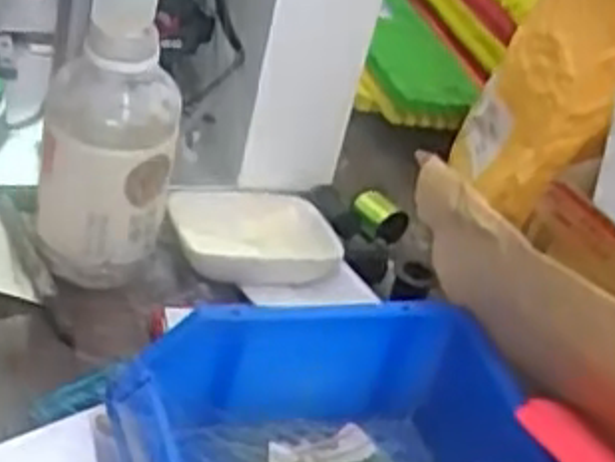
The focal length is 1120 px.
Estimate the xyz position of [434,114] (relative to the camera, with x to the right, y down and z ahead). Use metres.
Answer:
(0.088, -0.083, 0.835)

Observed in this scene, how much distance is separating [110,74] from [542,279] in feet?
0.833

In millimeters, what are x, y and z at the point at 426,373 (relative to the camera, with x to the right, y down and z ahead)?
(58, 72, 581)

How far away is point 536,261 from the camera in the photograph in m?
0.497

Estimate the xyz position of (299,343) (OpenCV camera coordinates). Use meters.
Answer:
(-0.005, 0.056, 0.559)

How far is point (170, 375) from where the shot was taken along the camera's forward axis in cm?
55.5

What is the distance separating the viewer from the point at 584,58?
62.8 centimetres

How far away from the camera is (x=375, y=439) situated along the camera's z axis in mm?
584

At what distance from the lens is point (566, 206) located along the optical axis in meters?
0.592

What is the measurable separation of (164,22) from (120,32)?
0.157 metres

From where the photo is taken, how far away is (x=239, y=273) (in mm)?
666

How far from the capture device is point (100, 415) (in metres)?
0.567

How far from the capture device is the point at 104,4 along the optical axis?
618 mm

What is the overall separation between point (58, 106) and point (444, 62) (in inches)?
17.94

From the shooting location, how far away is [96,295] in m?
0.654
